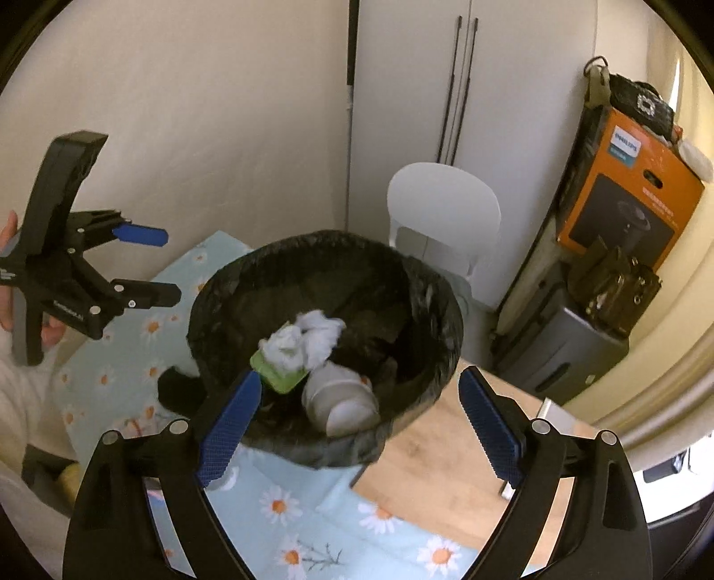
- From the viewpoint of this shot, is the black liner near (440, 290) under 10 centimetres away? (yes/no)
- No.
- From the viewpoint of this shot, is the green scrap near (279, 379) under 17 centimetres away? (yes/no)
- No.
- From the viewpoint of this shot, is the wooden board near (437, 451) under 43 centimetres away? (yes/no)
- Yes.
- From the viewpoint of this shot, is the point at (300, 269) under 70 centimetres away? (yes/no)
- Yes.
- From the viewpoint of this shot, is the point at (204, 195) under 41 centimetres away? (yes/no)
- No.
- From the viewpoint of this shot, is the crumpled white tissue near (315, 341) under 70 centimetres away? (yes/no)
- Yes.
